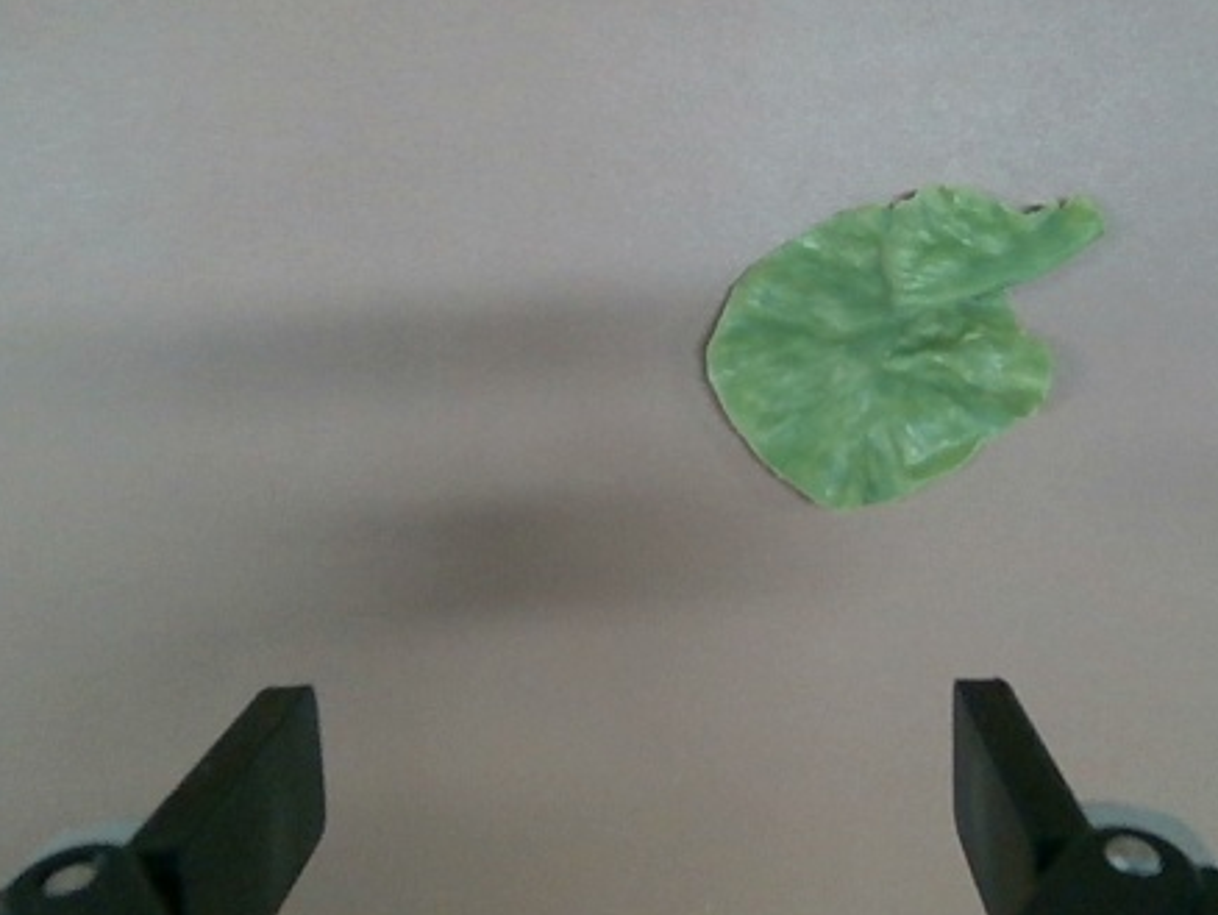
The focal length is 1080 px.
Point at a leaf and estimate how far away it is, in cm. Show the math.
Location: (866, 357)
Edge pixels: (737, 428), (1100, 229)
Apparent size = sqrt((1100 - 737)^2 + (428 - 229)^2) = 414 px
Real size: about 14.6 cm
Distance from the camera = focal length * real size / apparent size = 1080 * 14.6 / 414 = 38.1 cm
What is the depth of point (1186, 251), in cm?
37.9
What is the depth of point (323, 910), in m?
0.41
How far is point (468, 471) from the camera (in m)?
0.39
